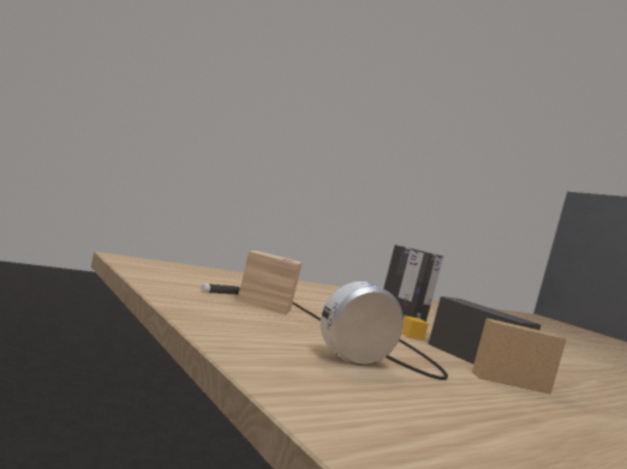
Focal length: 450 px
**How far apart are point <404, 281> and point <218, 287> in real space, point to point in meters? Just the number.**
0.30

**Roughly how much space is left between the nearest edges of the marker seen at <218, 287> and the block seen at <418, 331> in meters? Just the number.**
0.24

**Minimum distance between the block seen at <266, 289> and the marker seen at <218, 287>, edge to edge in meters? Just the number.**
0.01

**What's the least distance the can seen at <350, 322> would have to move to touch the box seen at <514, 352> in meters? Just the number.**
0.13

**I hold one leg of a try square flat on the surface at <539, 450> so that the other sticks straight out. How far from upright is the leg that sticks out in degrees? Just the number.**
0

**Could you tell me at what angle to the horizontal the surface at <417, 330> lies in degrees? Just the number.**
89

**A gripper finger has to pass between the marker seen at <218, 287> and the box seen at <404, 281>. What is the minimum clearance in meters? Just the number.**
0.22

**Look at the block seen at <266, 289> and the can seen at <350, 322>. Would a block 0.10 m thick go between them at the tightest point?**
yes

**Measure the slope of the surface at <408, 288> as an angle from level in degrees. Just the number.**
90

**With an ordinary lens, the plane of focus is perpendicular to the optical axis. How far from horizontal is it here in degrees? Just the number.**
89

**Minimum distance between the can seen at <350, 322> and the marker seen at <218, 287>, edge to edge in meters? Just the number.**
0.22

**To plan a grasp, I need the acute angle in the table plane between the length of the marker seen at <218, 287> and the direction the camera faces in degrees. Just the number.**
43

